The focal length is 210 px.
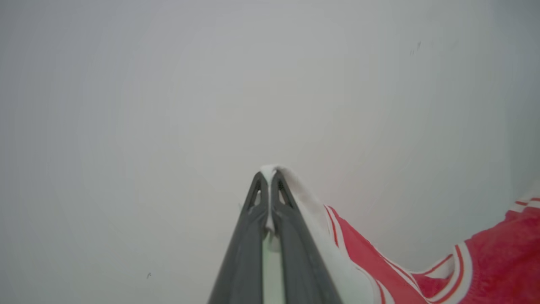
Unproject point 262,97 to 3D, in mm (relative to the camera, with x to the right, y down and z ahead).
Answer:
(-14, -115, 370)

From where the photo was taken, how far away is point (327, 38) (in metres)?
0.378

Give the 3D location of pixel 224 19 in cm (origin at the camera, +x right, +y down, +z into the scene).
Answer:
(-7.9, -24.5, 35.0)

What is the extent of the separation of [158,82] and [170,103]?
0.125 feet

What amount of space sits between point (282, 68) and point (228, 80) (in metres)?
0.101

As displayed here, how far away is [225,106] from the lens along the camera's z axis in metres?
0.363

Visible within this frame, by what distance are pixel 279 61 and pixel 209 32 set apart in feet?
0.429

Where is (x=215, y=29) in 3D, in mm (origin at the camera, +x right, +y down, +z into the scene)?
(-93, -227, 349)

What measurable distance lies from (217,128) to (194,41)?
0.151 metres

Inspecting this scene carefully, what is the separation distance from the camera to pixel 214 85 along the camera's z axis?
35.7cm

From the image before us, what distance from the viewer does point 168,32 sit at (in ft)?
1.111

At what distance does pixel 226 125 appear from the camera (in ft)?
1.206

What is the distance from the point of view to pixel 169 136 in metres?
0.356

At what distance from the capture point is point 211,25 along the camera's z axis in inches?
13.69

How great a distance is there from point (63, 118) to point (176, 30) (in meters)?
0.233

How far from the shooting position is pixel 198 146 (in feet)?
1.202

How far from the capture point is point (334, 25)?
1.244 ft

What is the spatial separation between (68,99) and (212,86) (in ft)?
0.758
